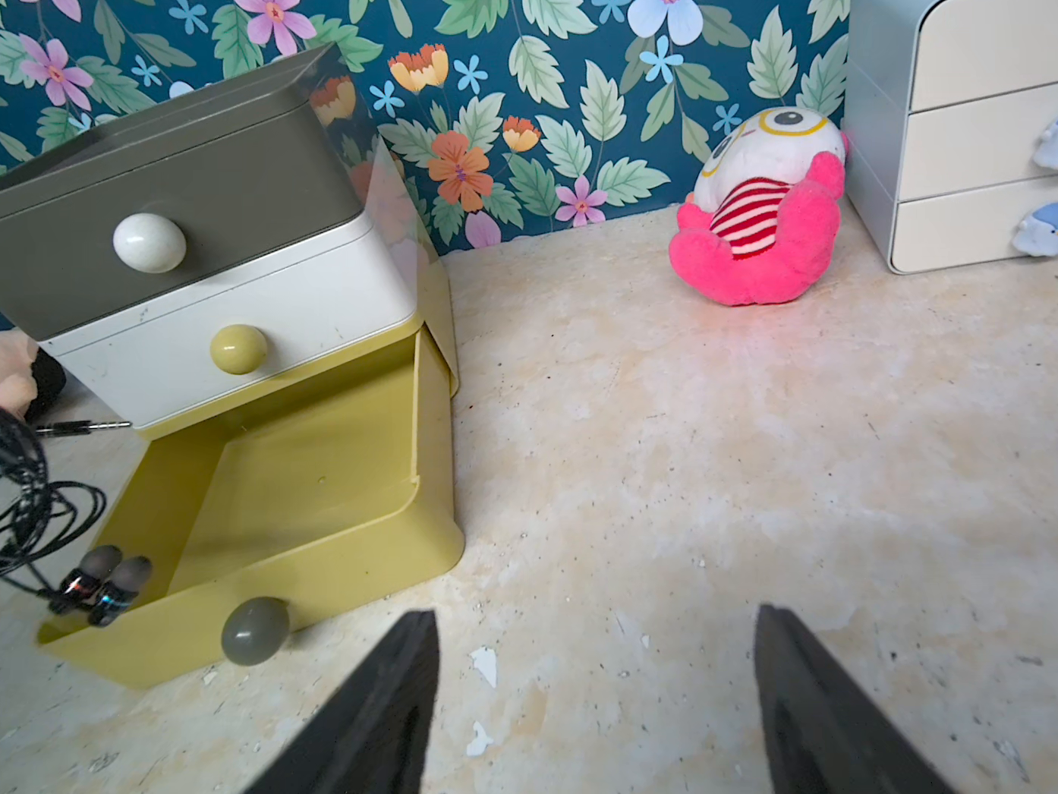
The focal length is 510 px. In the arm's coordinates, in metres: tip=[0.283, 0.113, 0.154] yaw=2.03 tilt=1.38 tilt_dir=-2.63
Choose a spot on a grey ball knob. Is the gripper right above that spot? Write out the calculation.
Grey ball knob: at (255, 630)
Spot straight below the gripper: below the picture
Error right in the picture: about -0.197 m
Error up in the picture: about 0.073 m
Picture right, in the arm's axes = (cos(yaw), sin(yaw)) = (cos(2.03), sin(2.03)) = (-0.443, 0.896)
Picture up, in the arm's axes = (-sin(yaw), cos(yaw)) = (-0.896, -0.443)
Move = error right * picture right + error up * picture up = -0.197 * (-0.443, 0.896) + 0.073 * (-0.896, -0.443) = (0.022, -0.209) m
Target = tip + move = (0.283, 0.113) + (0.022, -0.209) = (0.305, -0.096) m
Length of the move = sqrt(0.022^2 + (-0.209)^2) = 0.210 m
Lined up (within 0.02 m)? 0.210 >= 0.02, so no
